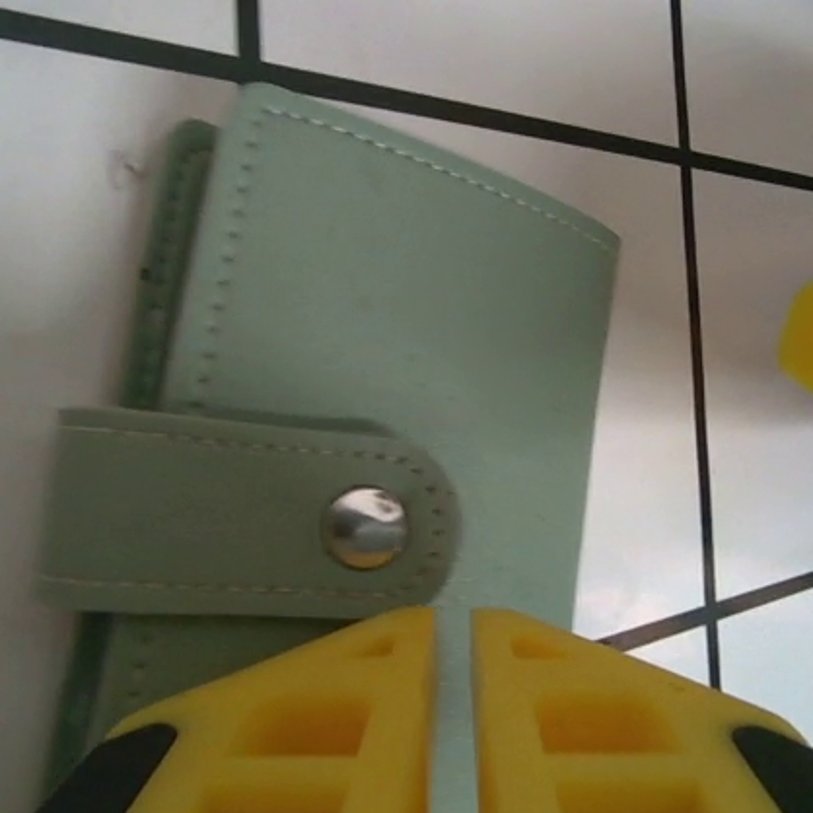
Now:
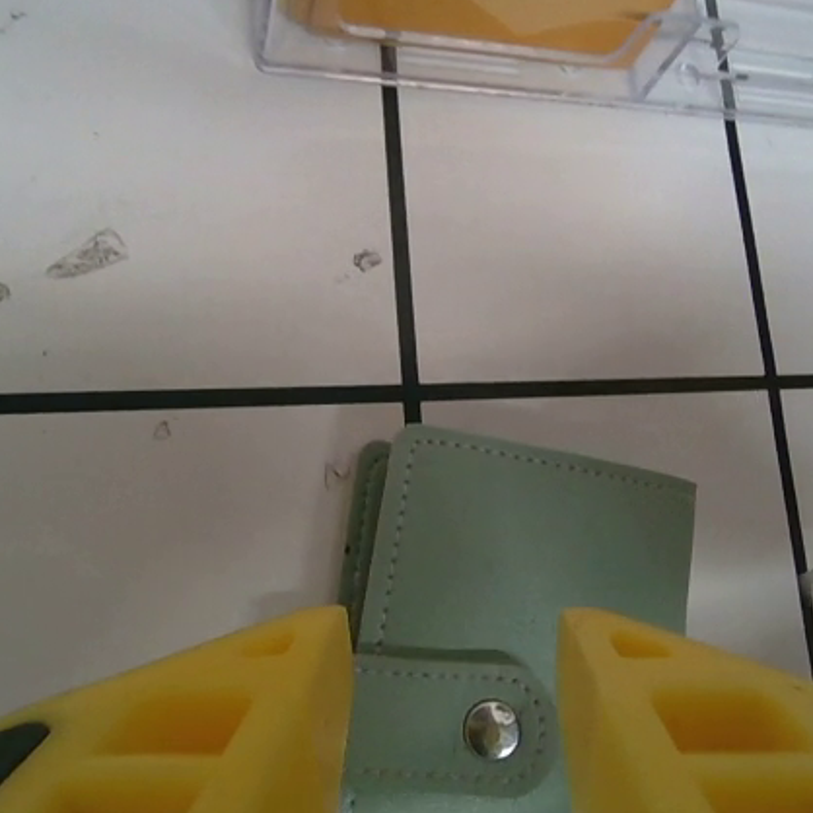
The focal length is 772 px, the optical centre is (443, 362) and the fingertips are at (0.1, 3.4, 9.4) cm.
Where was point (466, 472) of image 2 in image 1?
[336, 166]
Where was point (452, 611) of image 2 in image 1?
[308, 363]
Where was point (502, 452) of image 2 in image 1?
[390, 146]
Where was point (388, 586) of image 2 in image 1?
[212, 321]
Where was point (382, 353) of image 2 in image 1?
[207, 7]
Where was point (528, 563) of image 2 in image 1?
[414, 310]
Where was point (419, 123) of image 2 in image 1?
out of view
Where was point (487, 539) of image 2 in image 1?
[361, 270]
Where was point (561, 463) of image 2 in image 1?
[466, 177]
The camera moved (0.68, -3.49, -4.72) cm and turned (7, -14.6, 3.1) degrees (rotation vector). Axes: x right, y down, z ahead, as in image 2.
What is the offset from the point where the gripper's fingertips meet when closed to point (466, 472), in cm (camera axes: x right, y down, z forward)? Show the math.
Same point in image 1: (336, 166)
Lens distortion: small
Without the rotation = (336, 166) rotated by (-7, 14.6, -3.1) degrees = (526, 265)
Parallax in y = 265 - 472 = -207 px
Pixels from centre = 265 - 362 = -97 px
Depth = (focal length * move down - pixels from centre * move ahead) / parallax = (772 * (-3.49) - (-97) * (-4.72)) / (-207) = (-2694.28 - 457.84) / (-207) = -3152.12 / (-207) = 15.2 cm
Right of the camera = (x - centre x) * depth / focal length = (466 - 443) * 15.2 / 772 = 0.5 cm
Down from the camera = (y - centre y) * depth / focal length = (472 - 362) * 15.2 / 772 = 2.2 cm
Offset = (right, down, depth) - fingertips = (0.5, 2.2, 15.2) - (0.1, 3.4, 9.4) = (0.4, -1.2, 5.8) cm
Between the fingers? no
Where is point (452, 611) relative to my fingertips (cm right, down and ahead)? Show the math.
Same point in image 1: (308, 363)
Lens distortion: small
Without the rotation = (308, 363) rotated by (-7, 14.6, -3.1) degrees = (509, 460)
Parallax in y = 460 - 611 = -151 px
Pixels from centre = 460 - 362 = 98 px
Depth = (focal length * move down - pixels from centre * move ahead) / parallax = (772 * (-3.49) - 98 * (-4.72)) / (-151) = (-2694.28 - (-462.56)) / (-151) = -2231.72 / (-151) = 14.8 cm
Right of the camera = (x - centre x) * depth / focal length = (452 - 443) * 14.8 / 772 = 0.2 cm
Down from the camera = (y - centre y) * depth / focal length = (611 - 362) * 14.8 / 772 = 4.8 cm
Offset = (right, down, depth) - fingertips = (0.2, 4.8, 14.8) - (0.1, 3.4, 9.4) = (0.1, 1.4, 5.4) cm
Between the fingers? no
